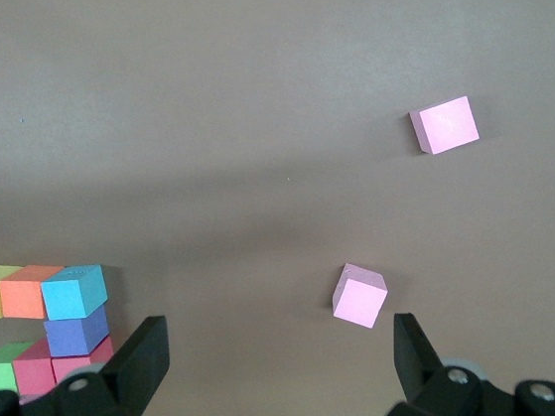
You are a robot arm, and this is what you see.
- the pink block at (360, 291) horizontal side vs hand: Right.
- end effector to the pink block at (360, 291) axial: 357 mm.
